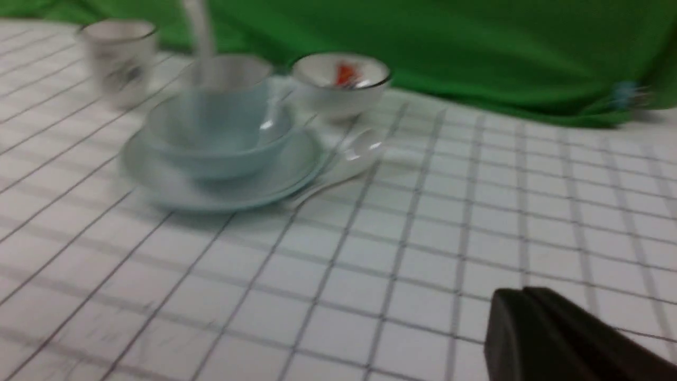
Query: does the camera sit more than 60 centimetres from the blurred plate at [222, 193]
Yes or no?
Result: no
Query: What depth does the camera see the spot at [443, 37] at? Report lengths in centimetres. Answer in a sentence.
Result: The spot at [443, 37] lies at roughly 59.1 centimetres from the camera.
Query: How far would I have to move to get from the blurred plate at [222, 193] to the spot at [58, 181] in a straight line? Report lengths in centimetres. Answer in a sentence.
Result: The distance separating the blurred plate at [222, 193] and the spot at [58, 181] is roughly 14.8 centimetres.
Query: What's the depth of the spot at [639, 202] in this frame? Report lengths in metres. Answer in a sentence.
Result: Seen from the camera, the spot at [639, 202] lies at a depth of 0.462 metres.
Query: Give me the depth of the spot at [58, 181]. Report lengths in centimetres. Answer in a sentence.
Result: From the lens, the spot at [58, 181] is about 42.1 centimetres away.
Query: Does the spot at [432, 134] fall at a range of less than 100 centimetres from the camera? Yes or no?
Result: yes
